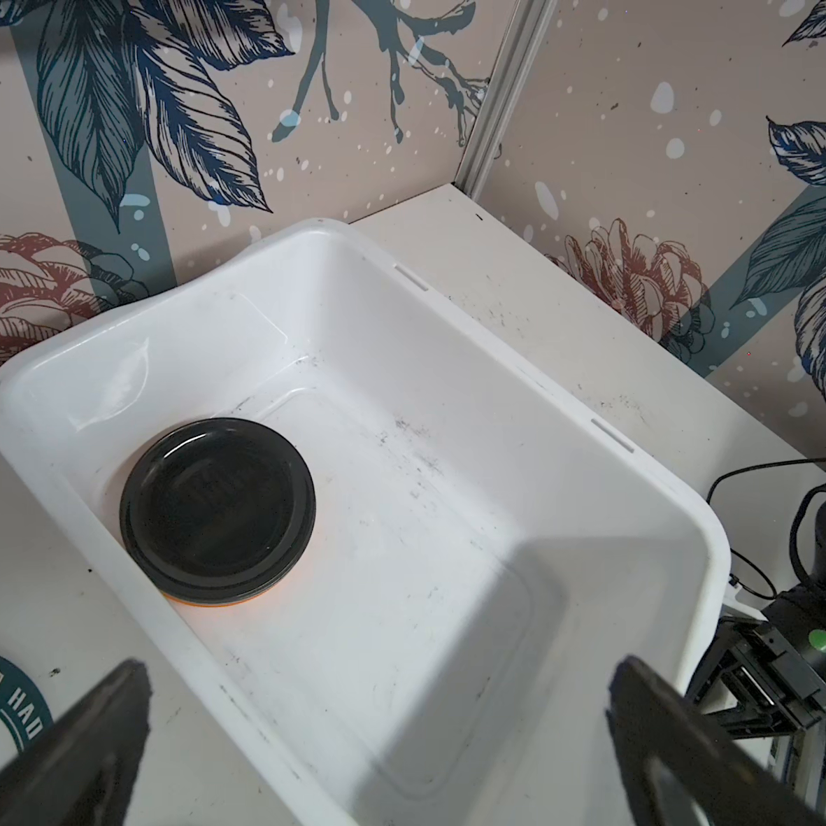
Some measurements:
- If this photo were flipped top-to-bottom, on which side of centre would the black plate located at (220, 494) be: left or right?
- Left.
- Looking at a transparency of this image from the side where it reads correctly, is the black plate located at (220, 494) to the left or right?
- Left.
